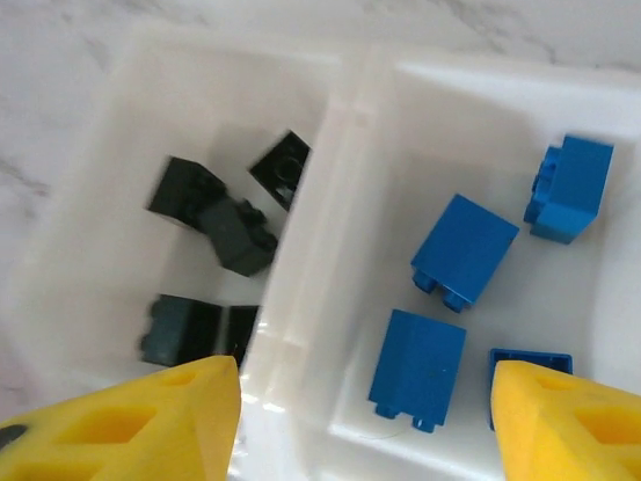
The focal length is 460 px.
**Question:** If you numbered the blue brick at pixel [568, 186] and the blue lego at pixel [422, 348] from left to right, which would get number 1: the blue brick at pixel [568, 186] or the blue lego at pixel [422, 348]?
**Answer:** The blue lego.

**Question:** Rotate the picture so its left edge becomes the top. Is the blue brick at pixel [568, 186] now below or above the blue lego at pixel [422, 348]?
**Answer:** Below.

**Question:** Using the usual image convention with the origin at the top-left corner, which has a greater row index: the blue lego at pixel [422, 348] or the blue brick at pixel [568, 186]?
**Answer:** The blue lego.

